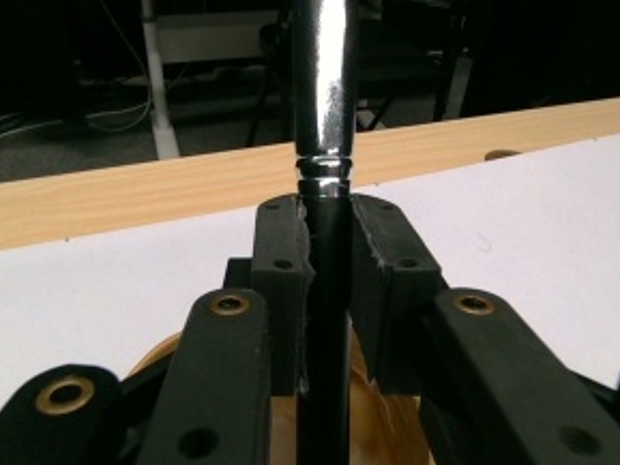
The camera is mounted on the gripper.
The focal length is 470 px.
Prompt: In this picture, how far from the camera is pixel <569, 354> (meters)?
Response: Around 0.221 meters.

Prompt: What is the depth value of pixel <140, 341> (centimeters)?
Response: Around 20.4 centimeters.

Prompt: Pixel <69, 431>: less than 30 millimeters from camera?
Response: Nope.

